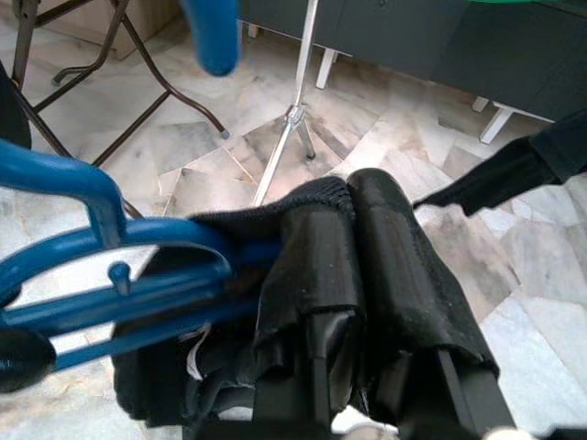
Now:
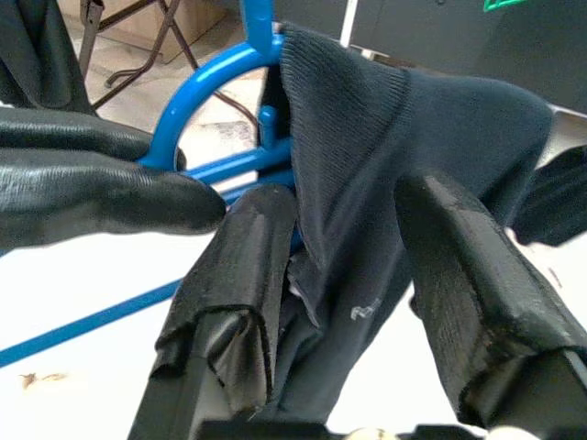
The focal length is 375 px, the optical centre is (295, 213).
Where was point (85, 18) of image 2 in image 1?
[19, 11]
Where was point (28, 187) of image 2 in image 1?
out of view
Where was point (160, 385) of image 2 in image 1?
on the gripper
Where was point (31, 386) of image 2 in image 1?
out of view
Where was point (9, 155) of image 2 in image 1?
out of view
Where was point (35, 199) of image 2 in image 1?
out of view
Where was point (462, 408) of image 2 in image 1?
on the gripper
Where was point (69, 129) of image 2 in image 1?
out of view
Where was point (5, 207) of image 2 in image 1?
out of view
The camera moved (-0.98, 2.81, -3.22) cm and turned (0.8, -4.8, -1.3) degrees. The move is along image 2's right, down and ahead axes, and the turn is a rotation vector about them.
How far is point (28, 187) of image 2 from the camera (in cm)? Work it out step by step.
In image 1: out of view, so can't triangulate
Depth by eye ≈ 8.8 cm
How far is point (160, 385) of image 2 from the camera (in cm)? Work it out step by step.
In image 1: it moves with the camera, so can't triangulate
Depth by eye ≈ 6.4 cm
